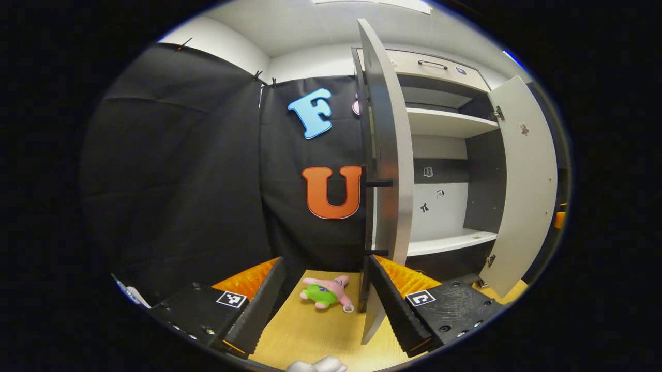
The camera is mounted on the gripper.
Q: Need the farther of point (320, 309) and point (341, 156) from the camera. Reply in plain English.
A: Measured from the camera, the farther of point (320, 309) and point (341, 156) is point (341, 156).
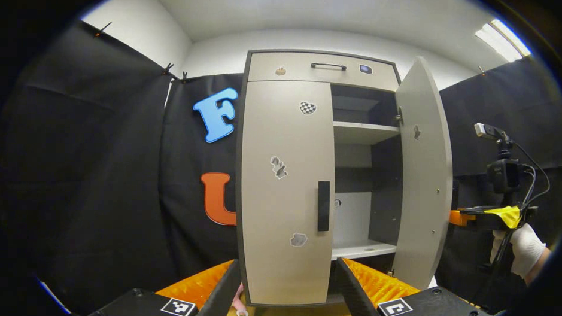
Q: Need the farther of point (224, 229) and point (195, 63) from the camera. Reply in plain English.
A: Measured from the camera, the farther of point (224, 229) and point (195, 63) is point (195, 63).
